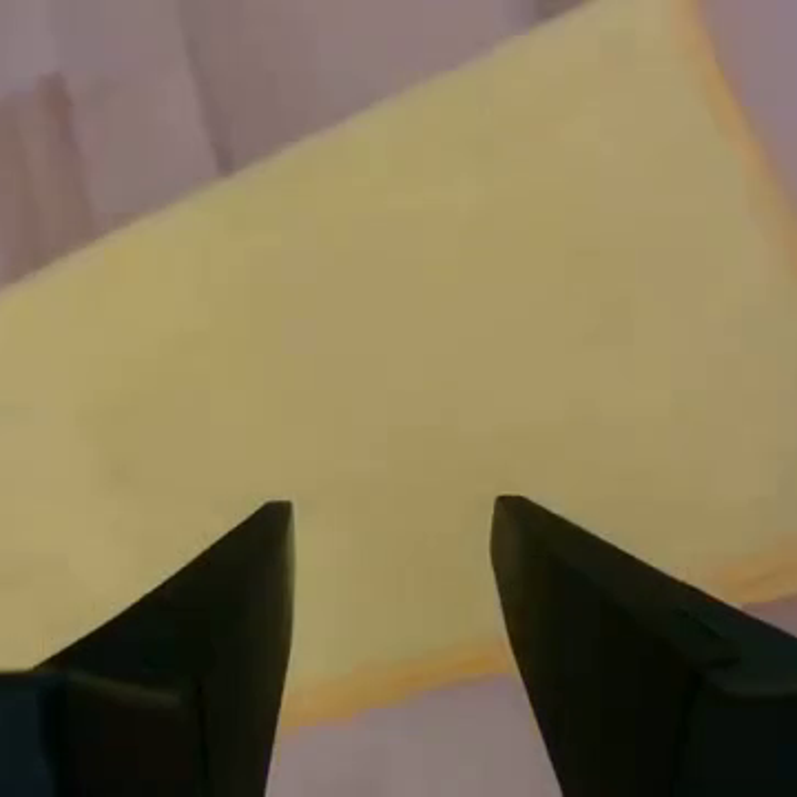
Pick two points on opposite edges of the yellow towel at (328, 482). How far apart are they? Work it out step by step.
Real size ≈ 14.4 cm
Opposite edges: (192, 201), (426, 685)
Apparent size = √((426 - 192)² + (685 - 201)²) = 538 px
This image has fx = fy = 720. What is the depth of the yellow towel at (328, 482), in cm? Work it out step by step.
Depth = focal length · real size / apparent size = 720 · 14.4 / 538 = 19.3 cm
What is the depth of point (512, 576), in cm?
9.6
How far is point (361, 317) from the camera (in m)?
0.186
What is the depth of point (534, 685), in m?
0.090
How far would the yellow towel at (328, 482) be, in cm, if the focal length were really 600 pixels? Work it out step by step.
Depth = focal length · real size / apparent size = 600 · 14.4 / 538 = 16.1 cm
